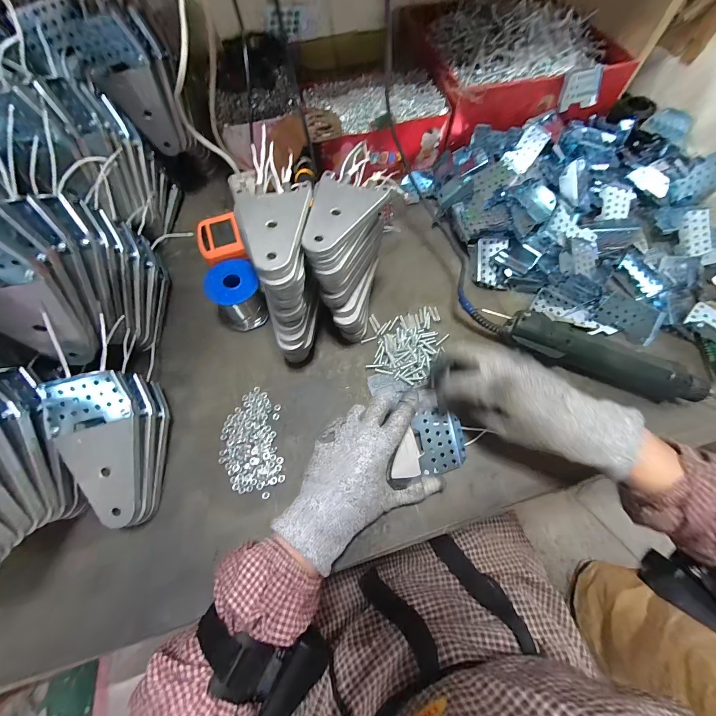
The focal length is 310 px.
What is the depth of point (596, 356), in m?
0.349
